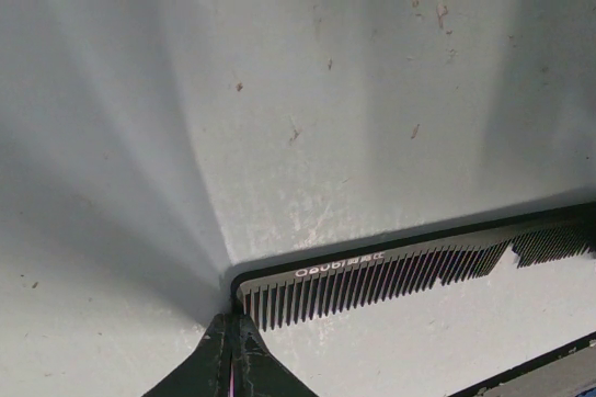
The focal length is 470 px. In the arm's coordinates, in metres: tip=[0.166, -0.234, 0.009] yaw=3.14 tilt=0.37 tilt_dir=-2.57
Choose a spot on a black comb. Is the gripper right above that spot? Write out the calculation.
Black comb: pixel (297, 291)
Spot straight below the gripper: (230, 319)
Gap right in the picture ≈ 0.023 m
Gap up in the picture ≈ 0.007 m
Picture right, in the arm's axes = (cos(yaw), sin(yaw)) = (cos(3.14), sin(3.14)) = (-1.000, 0.002)
Picture up, in the arm's axes = (-sin(yaw), cos(yaw)) = (-0.002, -1.000)
Move = gap right × picture right + gap up × picture up = 0.023 × (-1.000, 0.002) + 0.007 × (-0.002, -1.000) = (-0.023, -0.007) m
Target = tip + move = (0.166, -0.234) + (-0.023, -0.007) = (0.143, -0.241) m
Distance to move = √((-0.023)² + (-0.007)²) = 0.024 m
Lined up (within 0.02 m)? 0.024 ≥ 0.02, so no
